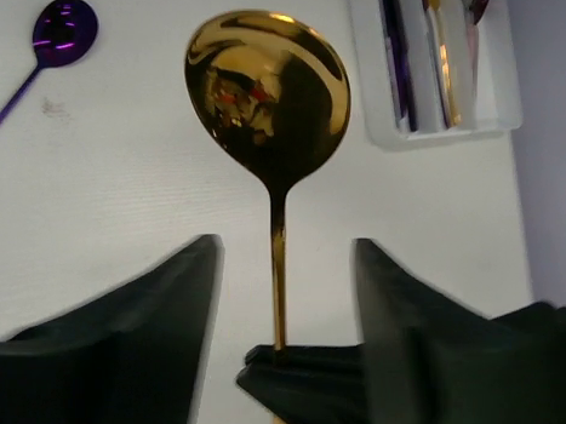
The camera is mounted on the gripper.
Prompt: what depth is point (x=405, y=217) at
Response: Approximately 554 millimetres.

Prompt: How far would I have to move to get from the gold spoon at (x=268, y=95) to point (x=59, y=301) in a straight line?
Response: Approximately 271 millimetres.

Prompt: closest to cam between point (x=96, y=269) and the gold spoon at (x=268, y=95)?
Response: The gold spoon at (x=268, y=95).

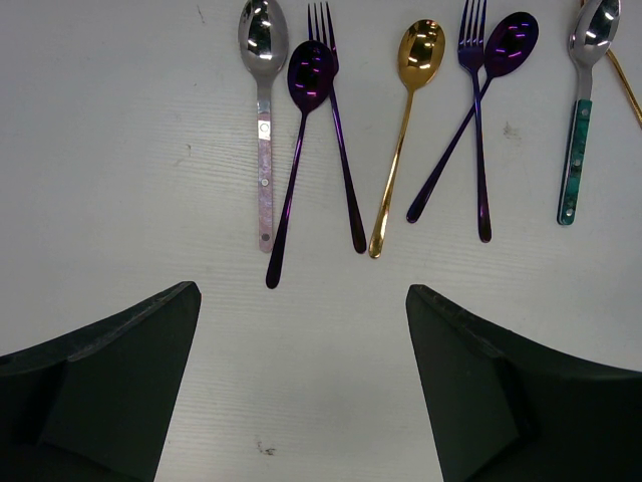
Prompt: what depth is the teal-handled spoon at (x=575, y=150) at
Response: Approximately 351 millimetres.

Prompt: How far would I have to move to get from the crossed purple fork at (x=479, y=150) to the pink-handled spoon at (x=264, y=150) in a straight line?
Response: Approximately 191 millimetres.

